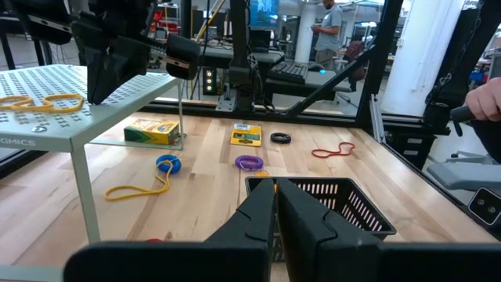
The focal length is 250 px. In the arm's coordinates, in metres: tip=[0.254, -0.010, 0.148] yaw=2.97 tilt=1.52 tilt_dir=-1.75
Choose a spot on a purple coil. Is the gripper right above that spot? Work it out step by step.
Purple coil: pixel (249, 163)
Going straight down, the gripper lands: below the picture
Offset right in the picture ~ -0.003 m
Offset up in the picture ~ 0.351 m
Picture right, in the arm's axes = (cos(yaw), sin(yaw)) = (cos(2.97), sin(2.97)) = (-0.985, 0.171)
Picture up, in the arm's axes = (-sin(yaw), cos(yaw)) = (-0.171, -0.985)
Move = offset right * picture right + offset up * picture up = -0.003 * (-0.985, 0.171) + 0.351 * (-0.171, -0.985) = (-0.057, -0.346) m
Goal = tip + move = (0.254, -0.010) + (-0.057, -0.346) = (0.197, -0.356) m
Length of the move = sqrt((-0.057)**2 + (-0.346)**2) = 0.351 m
Lined up (within 0.02 m)? 0.351 >= 0.02, so no
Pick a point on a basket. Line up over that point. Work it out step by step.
Basket: pixel (338, 193)
Going straight down, the gripper lands: below the picture
Offset right in the picture ~ 0.129 m
Offset up in the picture ~ 0.222 m
Picture right, in the arm's axes = (cos(yaw), sin(yaw)) = (cos(2.97), sin(2.97)) = (-0.985, 0.171)
Picture up, in the arm's axes = (-sin(yaw), cos(yaw)) = (-0.171, -0.985)
Move = offset right * picture right + offset up * picture up = 0.129 * (-0.985, 0.171) + 0.222 * (-0.171, -0.985) = (-0.165, -0.197) m
Goal = tip + move = (0.254, -0.010) + (-0.165, -0.197) = (0.089, -0.207) m
Length of the move = sqrt((-0.165)**2 + (-0.197)**2) = 0.257 m
Lined up already (within 0.02 m)? 0.257 >= 0.02, so no
